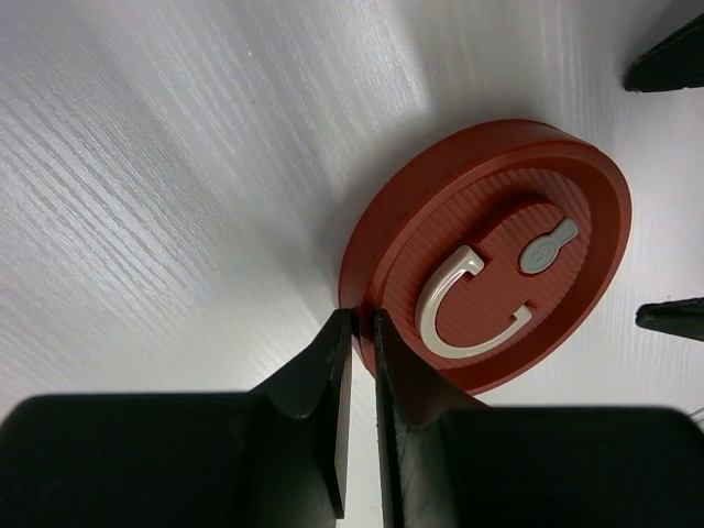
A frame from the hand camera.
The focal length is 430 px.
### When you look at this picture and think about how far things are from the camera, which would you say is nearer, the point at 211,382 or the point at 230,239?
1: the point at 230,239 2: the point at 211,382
1: the point at 230,239

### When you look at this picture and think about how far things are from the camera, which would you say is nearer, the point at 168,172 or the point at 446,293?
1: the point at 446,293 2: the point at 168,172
2: the point at 168,172

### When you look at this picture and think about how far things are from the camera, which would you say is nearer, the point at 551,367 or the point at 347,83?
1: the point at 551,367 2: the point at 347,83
2: the point at 347,83

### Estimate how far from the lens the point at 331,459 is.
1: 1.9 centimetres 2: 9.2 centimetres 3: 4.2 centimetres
2: 9.2 centimetres

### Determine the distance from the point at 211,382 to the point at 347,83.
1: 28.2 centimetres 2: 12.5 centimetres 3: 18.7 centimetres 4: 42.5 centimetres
2: 12.5 centimetres

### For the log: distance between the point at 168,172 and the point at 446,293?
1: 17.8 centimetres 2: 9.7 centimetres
2: 9.7 centimetres

